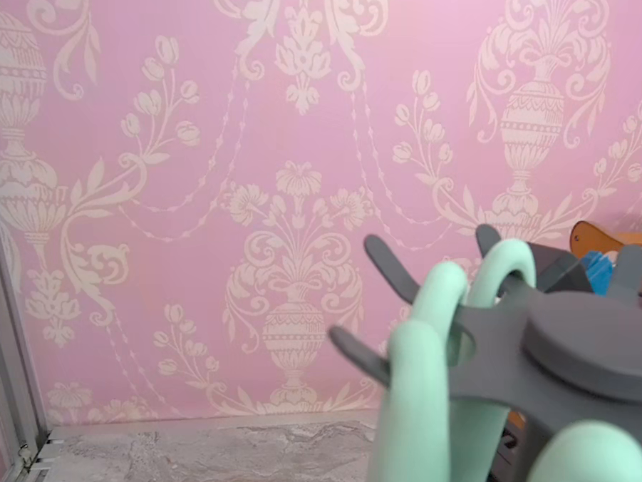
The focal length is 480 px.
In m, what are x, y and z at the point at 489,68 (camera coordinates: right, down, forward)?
(0.195, -0.183, 0.544)

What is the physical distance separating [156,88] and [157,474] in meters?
0.394

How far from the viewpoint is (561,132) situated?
22.49 inches

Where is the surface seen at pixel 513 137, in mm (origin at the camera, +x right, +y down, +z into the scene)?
(238, -118, 571)

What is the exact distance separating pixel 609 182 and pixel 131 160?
58.0cm

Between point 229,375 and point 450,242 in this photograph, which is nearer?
point 450,242

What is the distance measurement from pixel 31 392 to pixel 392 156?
511 millimetres

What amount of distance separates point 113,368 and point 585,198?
645 millimetres

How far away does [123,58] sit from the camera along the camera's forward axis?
53.3cm

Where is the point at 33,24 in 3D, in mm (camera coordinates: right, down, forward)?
(-257, -182, 522)

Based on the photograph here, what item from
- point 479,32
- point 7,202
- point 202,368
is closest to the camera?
point 479,32

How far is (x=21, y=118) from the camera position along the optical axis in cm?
54.8

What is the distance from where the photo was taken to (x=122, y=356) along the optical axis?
643mm

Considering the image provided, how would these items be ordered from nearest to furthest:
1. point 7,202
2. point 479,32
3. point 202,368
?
point 479,32 < point 7,202 < point 202,368

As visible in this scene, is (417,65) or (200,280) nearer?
(417,65)

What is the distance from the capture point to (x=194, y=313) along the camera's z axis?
2.057 feet

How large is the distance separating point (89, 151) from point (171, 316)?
192 mm

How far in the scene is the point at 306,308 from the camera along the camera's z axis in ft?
2.074

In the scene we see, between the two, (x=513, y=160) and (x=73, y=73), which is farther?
(x=513, y=160)

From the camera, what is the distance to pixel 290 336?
64.5cm

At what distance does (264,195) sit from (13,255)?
0.904ft

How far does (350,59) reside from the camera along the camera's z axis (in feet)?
1.767

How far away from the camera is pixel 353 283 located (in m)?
0.624
